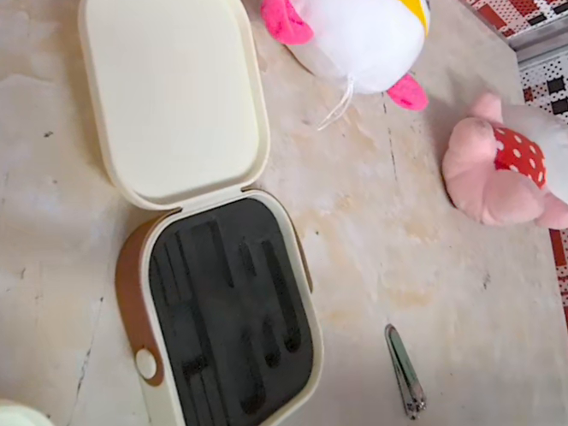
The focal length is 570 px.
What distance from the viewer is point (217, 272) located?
28.3 centimetres

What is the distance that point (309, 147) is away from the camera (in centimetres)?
37.6

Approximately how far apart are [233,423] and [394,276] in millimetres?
190

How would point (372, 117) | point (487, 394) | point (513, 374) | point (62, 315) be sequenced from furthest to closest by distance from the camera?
point (513, 374) > point (487, 394) > point (372, 117) > point (62, 315)

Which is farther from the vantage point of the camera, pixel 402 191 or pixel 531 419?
pixel 531 419

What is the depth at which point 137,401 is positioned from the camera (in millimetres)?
252

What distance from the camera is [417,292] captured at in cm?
44.5

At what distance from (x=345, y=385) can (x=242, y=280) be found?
0.351 ft

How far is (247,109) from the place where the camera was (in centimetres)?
31.1

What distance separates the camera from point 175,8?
270 mm

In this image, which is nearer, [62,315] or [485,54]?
[62,315]

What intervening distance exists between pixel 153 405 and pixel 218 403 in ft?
0.103

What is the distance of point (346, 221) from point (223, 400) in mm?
159

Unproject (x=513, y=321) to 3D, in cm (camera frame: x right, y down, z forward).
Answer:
(21.5, 9.2, 56.8)

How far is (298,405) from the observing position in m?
0.296

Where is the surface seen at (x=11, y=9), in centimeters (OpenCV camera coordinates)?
(-11.6, -8.1, 23.2)

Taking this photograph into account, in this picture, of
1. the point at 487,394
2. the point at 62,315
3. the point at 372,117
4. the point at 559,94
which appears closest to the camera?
the point at 62,315

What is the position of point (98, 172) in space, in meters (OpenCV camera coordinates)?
(-0.083, -0.018, 0.254)

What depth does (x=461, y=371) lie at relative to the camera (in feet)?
1.551

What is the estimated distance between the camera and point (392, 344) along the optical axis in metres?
0.402

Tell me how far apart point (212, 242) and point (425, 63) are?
33.6cm

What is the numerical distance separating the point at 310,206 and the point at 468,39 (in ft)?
1.210

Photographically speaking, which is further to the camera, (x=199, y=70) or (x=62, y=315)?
(x=199, y=70)
